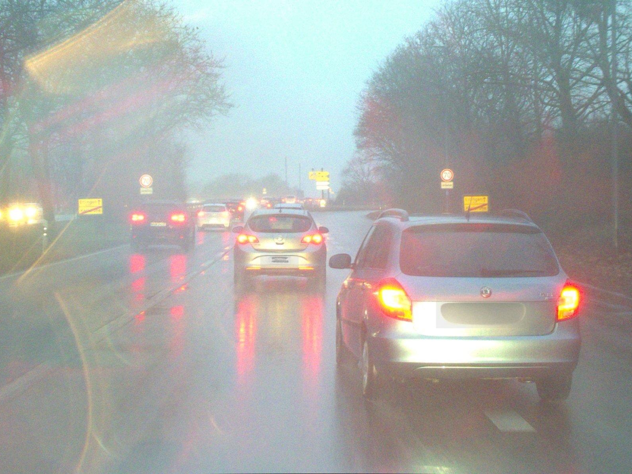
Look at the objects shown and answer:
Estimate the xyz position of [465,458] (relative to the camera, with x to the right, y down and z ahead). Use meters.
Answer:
(1.02, 1.50, 9.24)

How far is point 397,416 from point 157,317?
4189cm

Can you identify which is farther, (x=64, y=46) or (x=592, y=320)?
(x=64, y=46)

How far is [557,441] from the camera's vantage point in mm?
9337

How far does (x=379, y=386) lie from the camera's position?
30.8 feet

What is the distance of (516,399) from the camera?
9283 millimetres

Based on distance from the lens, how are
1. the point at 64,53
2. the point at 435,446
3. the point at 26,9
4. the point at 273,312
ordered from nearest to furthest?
the point at 435,446
the point at 273,312
the point at 26,9
the point at 64,53

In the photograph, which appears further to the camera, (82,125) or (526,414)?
(82,125)

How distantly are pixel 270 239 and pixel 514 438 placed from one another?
15.9m

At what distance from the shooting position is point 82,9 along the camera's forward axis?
131ft

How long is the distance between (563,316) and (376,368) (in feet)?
4.45

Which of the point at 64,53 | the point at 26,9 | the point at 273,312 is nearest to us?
the point at 273,312

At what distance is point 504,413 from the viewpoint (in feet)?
30.7

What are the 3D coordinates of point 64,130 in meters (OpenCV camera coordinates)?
(-9.31, -3.94, 50.17)

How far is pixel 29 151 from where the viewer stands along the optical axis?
50.0m

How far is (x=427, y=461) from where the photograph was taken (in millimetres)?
9273

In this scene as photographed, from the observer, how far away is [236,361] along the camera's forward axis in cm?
2474

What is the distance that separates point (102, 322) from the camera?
166ft

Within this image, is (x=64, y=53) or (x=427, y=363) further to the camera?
(x=64, y=53)

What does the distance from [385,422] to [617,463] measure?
1.61 meters

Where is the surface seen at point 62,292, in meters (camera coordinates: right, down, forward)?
(-9.44, 2.03, 50.34)

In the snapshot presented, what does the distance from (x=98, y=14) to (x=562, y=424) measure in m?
32.3

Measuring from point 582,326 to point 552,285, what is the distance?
1.15ft
